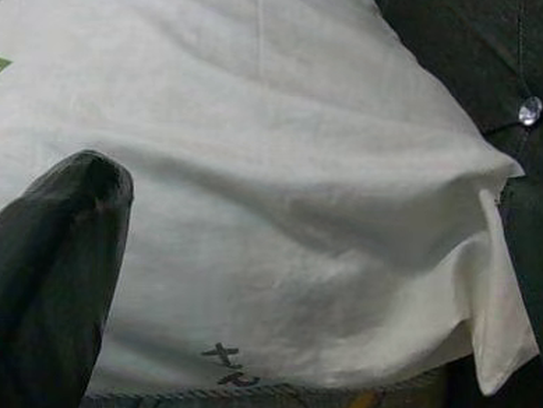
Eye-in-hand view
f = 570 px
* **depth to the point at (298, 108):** 27.7 cm
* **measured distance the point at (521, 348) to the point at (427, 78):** 16.3 cm
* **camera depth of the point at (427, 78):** 34.3 cm
